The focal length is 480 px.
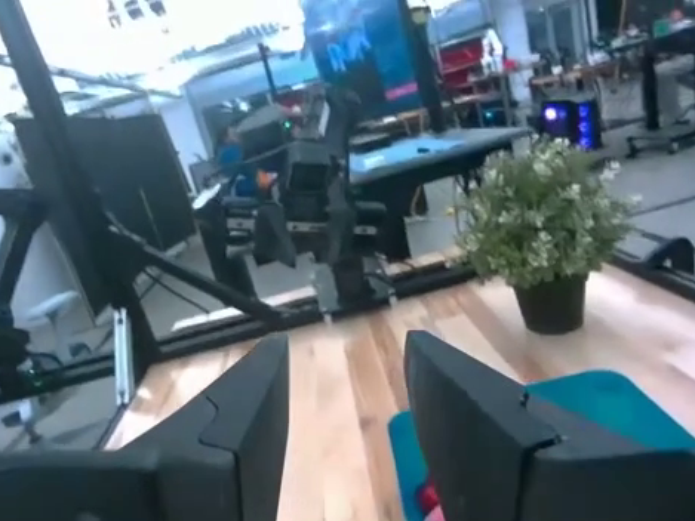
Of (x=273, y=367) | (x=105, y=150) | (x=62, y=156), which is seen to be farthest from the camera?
(x=105, y=150)

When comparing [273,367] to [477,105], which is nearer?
[273,367]

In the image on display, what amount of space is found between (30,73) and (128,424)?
20.03 inches

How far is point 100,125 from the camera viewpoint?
4437 millimetres

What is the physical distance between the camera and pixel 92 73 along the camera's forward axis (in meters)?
4.513

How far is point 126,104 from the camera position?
4630 mm

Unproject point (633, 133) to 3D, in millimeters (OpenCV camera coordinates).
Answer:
(2678, -1194, 4785)

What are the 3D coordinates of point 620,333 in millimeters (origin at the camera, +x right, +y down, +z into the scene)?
(303, 82, 563)

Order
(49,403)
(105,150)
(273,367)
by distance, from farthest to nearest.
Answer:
(105,150), (49,403), (273,367)

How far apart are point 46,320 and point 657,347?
1958 mm

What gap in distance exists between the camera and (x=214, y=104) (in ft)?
15.714

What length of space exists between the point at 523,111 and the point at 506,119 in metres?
0.193

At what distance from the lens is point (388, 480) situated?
427mm

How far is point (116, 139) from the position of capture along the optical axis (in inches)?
179.69

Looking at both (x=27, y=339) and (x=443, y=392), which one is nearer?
(x=443, y=392)

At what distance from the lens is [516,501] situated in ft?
0.208

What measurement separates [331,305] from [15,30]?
1.978ft

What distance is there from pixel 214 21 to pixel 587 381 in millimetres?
5022

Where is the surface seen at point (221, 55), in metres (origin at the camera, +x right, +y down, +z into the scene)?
(-1.249, -2.023, 4.642)

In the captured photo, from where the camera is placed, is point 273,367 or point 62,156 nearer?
point 273,367

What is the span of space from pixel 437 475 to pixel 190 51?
5.219m

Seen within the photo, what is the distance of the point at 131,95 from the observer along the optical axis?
4641 mm

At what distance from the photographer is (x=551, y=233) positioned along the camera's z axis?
500 millimetres
